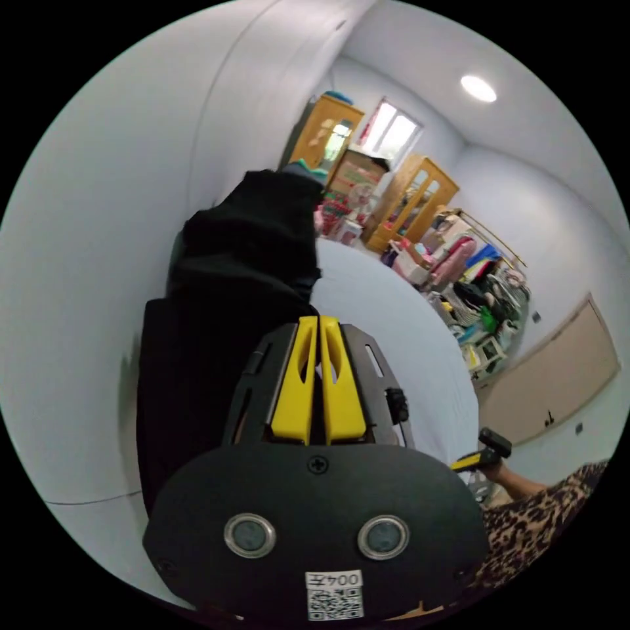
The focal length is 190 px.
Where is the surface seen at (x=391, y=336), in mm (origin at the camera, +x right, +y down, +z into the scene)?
(321, 67, 764)

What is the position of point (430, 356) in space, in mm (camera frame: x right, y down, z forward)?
(551, 171, 800)

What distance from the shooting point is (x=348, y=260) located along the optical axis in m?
1.033

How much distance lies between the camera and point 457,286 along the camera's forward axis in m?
1.778

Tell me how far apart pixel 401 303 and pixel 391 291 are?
0.095 m

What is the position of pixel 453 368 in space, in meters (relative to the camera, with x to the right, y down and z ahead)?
(0.738, 0.258, 0.831)

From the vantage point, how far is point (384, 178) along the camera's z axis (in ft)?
10.099

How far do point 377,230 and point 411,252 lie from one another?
3.293 feet

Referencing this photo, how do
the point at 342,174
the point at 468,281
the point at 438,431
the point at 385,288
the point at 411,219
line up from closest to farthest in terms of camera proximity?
the point at 438,431 < the point at 385,288 < the point at 468,281 < the point at 342,174 < the point at 411,219

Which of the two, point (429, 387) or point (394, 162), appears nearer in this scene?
point (429, 387)

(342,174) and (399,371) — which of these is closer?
(399,371)

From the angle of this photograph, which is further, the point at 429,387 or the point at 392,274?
the point at 392,274

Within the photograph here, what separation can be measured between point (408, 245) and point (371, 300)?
288.1 cm

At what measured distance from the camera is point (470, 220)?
7.685 ft

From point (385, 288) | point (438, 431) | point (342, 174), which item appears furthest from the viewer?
point (342, 174)

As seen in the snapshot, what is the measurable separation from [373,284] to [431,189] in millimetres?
3715

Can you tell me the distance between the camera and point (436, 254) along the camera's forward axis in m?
2.529

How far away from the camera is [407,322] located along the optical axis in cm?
88.6

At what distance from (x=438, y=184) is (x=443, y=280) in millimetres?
2096

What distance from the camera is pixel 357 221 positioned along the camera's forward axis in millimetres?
2883

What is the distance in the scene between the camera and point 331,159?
7.619 feet

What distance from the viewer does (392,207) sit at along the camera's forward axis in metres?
3.103

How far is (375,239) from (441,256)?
1.529 m
